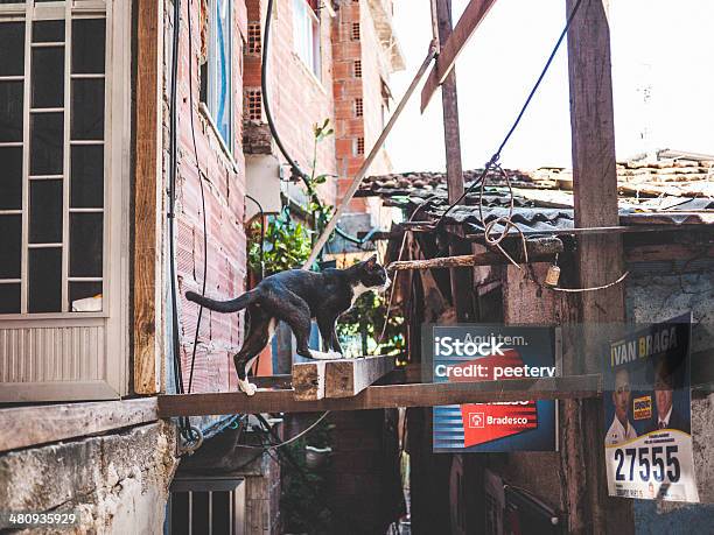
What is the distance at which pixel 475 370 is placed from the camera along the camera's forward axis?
5.20 meters

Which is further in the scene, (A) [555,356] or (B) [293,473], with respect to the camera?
(B) [293,473]

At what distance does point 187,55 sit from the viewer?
602cm

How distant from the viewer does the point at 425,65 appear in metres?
5.50

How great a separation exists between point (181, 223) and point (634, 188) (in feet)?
12.1

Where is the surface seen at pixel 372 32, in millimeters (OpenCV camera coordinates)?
(373, -5575, 20359)

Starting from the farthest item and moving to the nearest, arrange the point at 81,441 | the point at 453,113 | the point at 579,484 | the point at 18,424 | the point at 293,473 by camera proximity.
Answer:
1. the point at 293,473
2. the point at 453,113
3. the point at 579,484
4. the point at 81,441
5. the point at 18,424

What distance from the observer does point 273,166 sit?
384 inches

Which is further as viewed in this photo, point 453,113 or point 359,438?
point 359,438

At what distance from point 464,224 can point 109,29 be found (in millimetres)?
2643

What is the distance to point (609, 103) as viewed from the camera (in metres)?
5.08

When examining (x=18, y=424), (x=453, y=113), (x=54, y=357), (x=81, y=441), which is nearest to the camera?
(x=18, y=424)

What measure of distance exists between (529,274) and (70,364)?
3.42m

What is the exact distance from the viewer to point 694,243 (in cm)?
534

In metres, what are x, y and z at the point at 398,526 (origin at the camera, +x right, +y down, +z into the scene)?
(0.65, 4.09, 13.58)

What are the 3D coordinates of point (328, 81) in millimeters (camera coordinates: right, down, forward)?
(-576, -3762, 17344)

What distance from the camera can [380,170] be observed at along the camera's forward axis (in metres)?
20.7

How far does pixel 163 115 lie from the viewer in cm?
470

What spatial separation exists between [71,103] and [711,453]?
4411 mm

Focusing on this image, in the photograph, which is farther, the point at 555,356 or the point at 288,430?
the point at 288,430

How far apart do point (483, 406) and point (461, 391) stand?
99cm

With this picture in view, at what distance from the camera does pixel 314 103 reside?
51.4 ft

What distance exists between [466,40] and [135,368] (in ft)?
8.97
